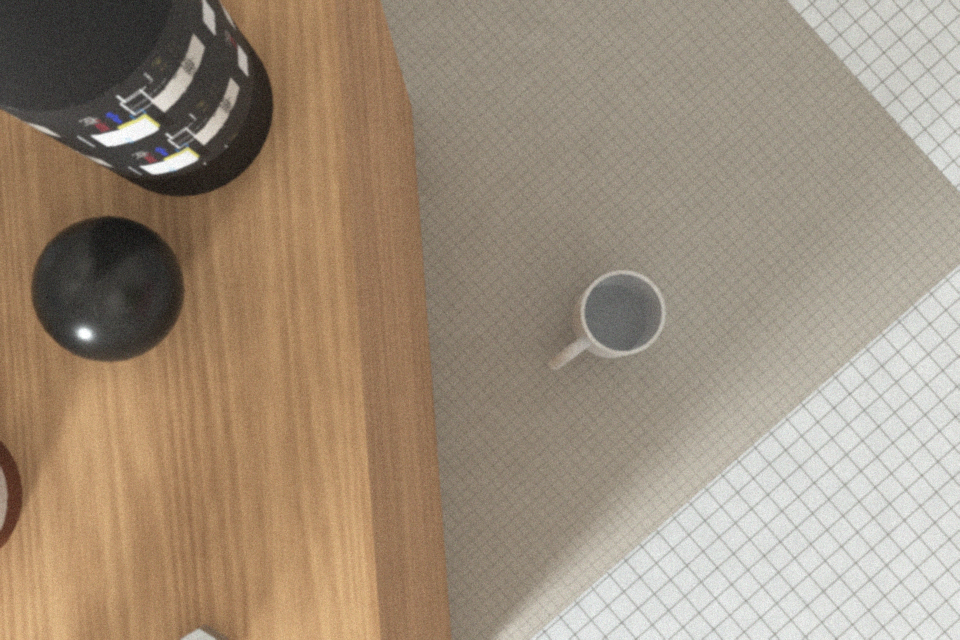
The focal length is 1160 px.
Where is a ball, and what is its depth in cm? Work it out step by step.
Location: (107, 289)
Edges: (31, 289), (184, 289)
Apparent span = 184 - 31 = 153 px
Real span ≈ 5.5 cm
Depth = focal length · real span / apparent span = 1160 · 5.5 / 153 = 41.7 cm
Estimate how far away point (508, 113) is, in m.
1.034
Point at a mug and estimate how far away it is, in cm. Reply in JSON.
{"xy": [615, 317], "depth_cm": 101.8}
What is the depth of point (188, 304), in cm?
47.7
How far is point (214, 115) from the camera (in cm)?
40.7
